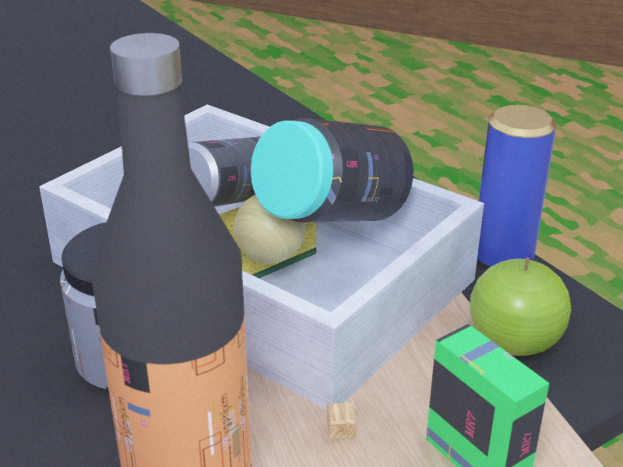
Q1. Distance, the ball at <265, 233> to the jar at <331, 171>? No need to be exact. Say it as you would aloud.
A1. Eight centimetres.

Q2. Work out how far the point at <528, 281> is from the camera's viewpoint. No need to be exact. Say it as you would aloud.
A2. Sixty-five centimetres.

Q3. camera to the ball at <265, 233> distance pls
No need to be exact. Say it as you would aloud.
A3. Seventy centimetres.

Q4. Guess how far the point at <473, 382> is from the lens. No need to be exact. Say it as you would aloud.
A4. Fifty-five centimetres.

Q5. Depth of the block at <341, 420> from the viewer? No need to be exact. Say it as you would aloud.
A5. Sixty-one centimetres.

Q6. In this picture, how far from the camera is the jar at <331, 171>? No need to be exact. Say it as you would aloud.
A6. Sixty-five centimetres.

